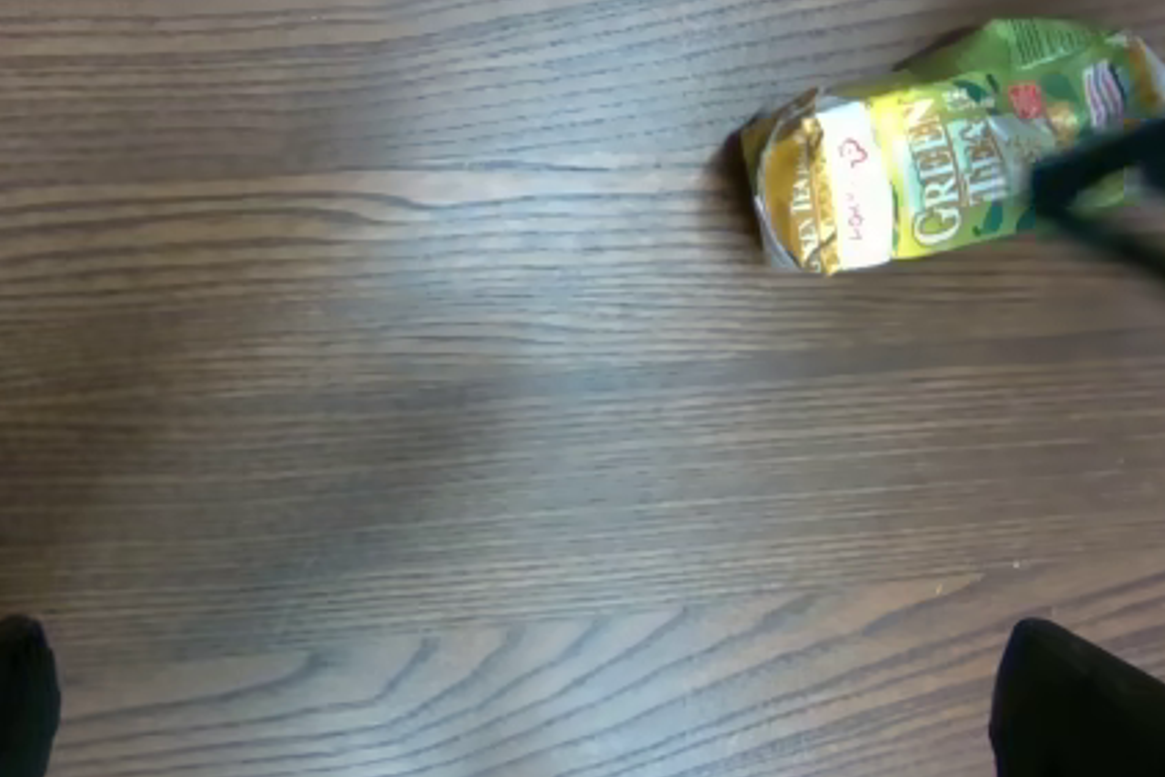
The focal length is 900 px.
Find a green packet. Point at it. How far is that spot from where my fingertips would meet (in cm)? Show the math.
Where the fingertips would meet: pixel (502, 669), depth ≈ 9.5 cm
Green packet: pixel (888, 158), depth ≈ 26.0 cm
Forward = object depth − fingertip depth = 26.0 − 9.5 = 16.5 cm
Right of the fingertips ≈ 11.1 cm
Down from the fingertips ≈ -9.0 cm
Distance = √(forward² + right² + down²) = √(16.5² + 11.1² + (-9.0)²) = 21.8 cm
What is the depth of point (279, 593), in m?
0.304
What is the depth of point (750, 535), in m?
0.324
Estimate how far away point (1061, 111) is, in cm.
26.7
